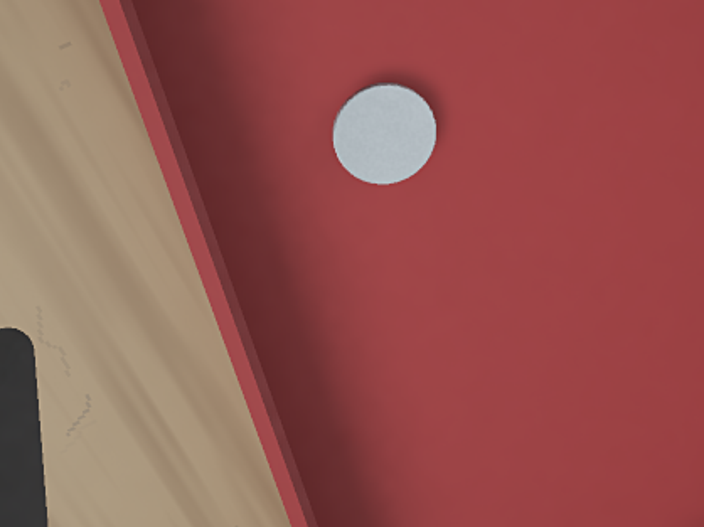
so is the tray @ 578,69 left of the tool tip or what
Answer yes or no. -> no
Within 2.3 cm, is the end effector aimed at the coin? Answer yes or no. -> yes
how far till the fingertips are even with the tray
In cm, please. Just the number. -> 10.2
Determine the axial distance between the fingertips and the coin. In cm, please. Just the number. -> 9.4
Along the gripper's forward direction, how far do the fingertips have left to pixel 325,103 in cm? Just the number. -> 9.3
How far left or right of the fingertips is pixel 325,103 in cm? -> 1.6 to the left
